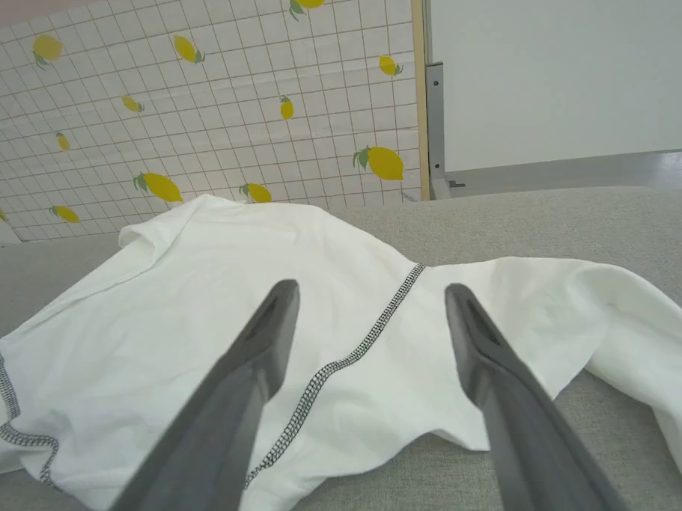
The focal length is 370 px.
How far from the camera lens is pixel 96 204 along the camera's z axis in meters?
1.050

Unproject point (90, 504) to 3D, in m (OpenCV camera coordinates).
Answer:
(-0.136, 0.136, 0.198)

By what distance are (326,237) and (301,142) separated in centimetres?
57.9

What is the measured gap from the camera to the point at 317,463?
192 mm

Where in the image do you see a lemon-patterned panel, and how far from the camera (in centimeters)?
[178, 103], 84.6 centimeters

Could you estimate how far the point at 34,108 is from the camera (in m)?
0.889

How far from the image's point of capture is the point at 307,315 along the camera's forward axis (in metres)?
0.276

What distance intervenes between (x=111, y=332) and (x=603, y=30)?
109.3 centimetres

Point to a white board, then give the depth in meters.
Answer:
(628, 64), 0.827 meters

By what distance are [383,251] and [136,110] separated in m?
0.819

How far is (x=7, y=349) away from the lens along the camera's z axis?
12.28 inches

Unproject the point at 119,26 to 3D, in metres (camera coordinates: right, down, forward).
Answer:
(-0.455, -0.471, 0.759)

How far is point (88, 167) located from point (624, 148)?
1.430 m

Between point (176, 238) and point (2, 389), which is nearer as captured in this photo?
point (2, 389)

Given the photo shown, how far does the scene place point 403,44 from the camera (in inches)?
28.22

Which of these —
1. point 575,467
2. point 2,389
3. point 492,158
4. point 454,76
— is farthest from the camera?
point 492,158

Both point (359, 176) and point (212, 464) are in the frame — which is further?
point (359, 176)

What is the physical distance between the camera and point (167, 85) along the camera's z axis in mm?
824

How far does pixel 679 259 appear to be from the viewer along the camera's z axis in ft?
0.928
